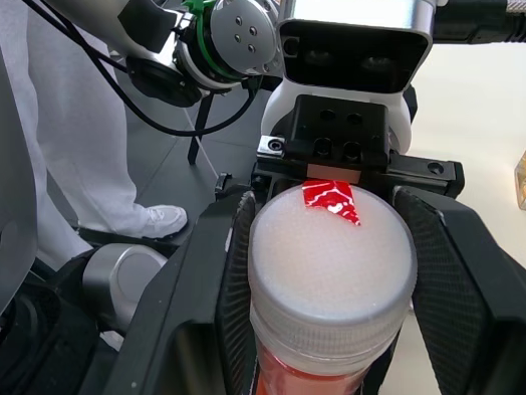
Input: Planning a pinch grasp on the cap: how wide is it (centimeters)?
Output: 3.4 cm wide.
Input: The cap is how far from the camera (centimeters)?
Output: Close to 8.2 cm.
